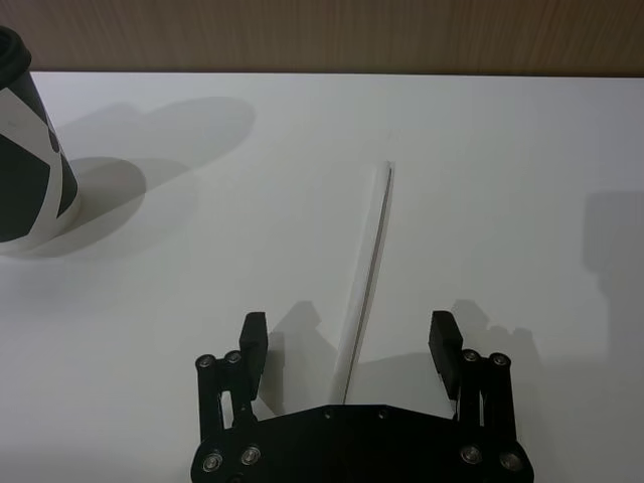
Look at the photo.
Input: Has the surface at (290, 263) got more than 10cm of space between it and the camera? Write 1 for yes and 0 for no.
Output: 1
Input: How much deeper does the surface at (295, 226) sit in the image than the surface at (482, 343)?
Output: About 5.4cm.
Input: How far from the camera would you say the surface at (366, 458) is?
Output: About 10.1cm.
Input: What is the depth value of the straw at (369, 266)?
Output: About 21.6cm.
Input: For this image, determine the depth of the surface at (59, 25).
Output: About 35.5cm.
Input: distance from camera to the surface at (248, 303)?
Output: About 20.2cm.
